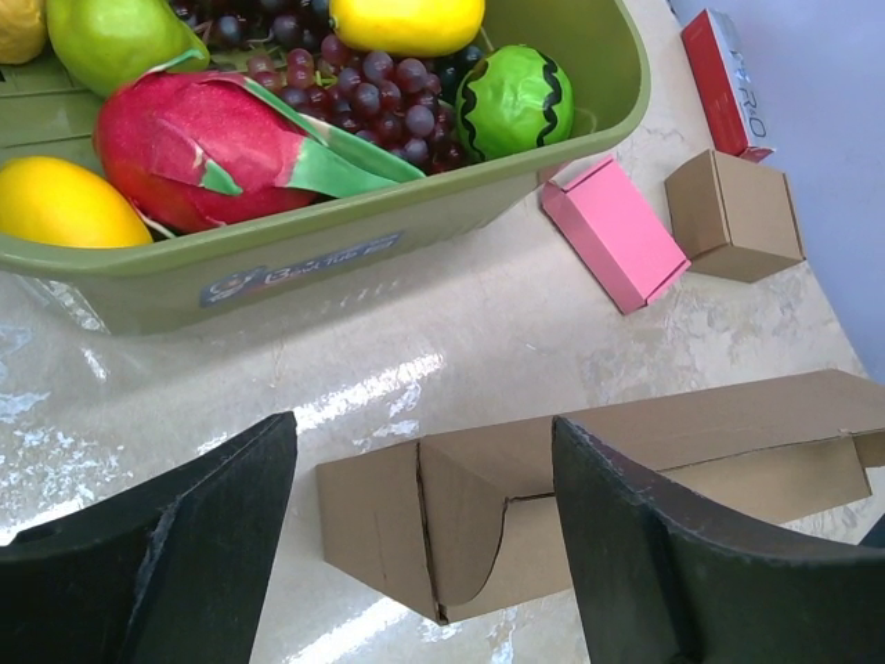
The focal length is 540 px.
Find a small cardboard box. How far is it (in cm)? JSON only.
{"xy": [610, 224], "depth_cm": 48.1}
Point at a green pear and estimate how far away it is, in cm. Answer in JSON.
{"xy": [108, 42], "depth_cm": 28.6}
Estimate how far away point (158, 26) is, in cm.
29.6
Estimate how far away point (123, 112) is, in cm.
26.4
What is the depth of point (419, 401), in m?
0.39
